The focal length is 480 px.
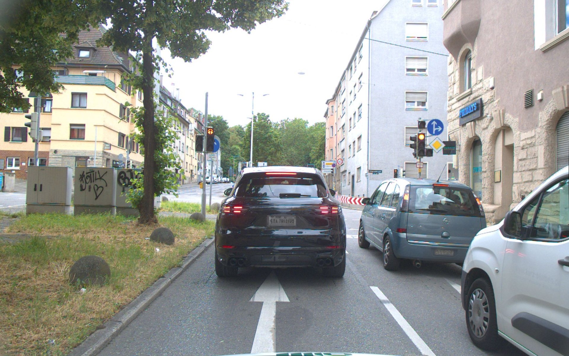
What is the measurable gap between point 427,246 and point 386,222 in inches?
34.7

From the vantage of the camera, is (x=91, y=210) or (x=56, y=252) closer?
(x=56, y=252)

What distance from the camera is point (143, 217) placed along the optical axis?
1150 centimetres

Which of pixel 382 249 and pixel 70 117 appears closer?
pixel 382 249

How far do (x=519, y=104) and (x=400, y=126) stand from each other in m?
24.2

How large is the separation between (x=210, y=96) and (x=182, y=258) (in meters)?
10.2

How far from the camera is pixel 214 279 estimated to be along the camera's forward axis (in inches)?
284

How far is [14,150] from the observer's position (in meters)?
50.9

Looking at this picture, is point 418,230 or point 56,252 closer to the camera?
point 56,252

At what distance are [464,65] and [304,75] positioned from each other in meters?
12.8

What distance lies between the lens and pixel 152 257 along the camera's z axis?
770 centimetres

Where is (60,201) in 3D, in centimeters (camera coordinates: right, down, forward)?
(-664, 72, 1387)

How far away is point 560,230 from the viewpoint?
3831mm

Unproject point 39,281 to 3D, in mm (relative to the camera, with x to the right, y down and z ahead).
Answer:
(-3009, 1225, 5774)

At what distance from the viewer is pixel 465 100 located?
18067 mm

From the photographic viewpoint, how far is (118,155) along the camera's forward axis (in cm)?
5220

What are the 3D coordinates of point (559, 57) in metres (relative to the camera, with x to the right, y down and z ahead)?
(6.80, -2.80, 12.04)

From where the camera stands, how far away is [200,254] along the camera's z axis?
29.5ft

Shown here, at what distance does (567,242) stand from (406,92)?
36182mm

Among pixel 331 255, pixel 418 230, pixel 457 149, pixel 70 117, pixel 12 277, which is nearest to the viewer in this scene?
pixel 12 277

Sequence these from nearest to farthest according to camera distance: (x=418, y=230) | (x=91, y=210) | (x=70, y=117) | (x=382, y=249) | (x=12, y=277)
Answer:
(x=12, y=277) → (x=418, y=230) → (x=382, y=249) → (x=91, y=210) → (x=70, y=117)

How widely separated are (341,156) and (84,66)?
29.7 m

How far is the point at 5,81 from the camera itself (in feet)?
34.0
